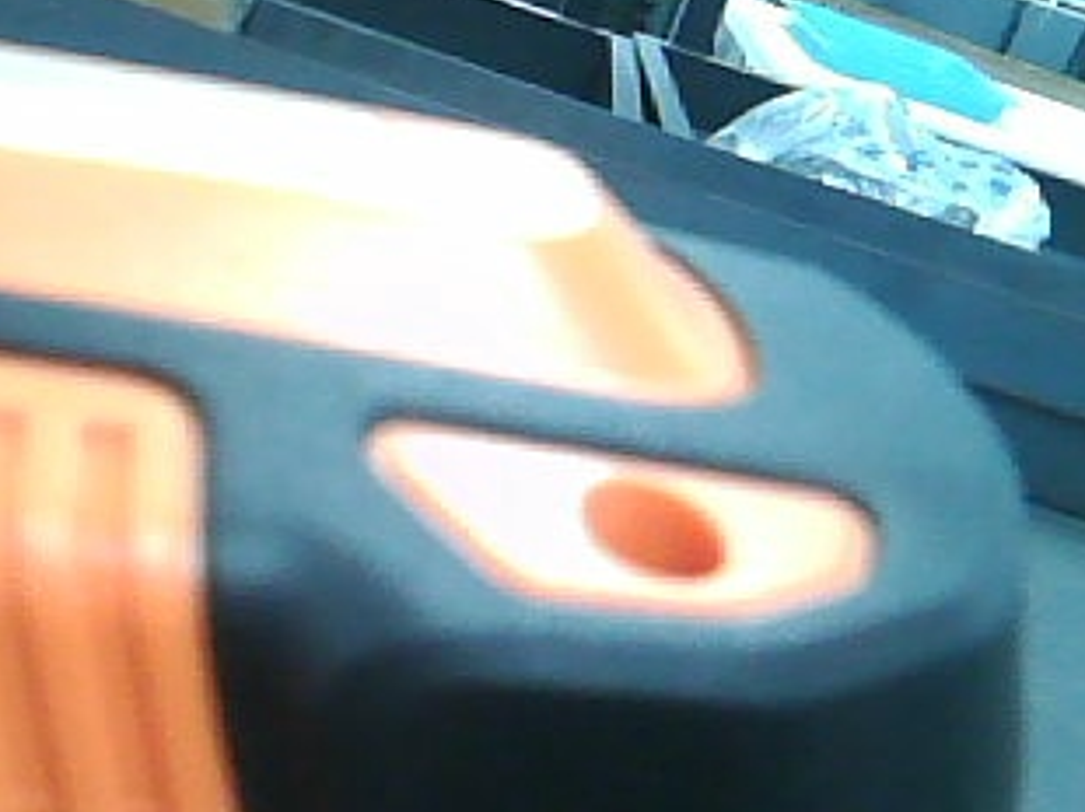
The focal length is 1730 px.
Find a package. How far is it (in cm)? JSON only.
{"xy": [855, 141], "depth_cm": 147.1}
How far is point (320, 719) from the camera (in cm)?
6.2
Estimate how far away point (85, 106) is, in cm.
8.9
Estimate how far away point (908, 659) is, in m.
0.06
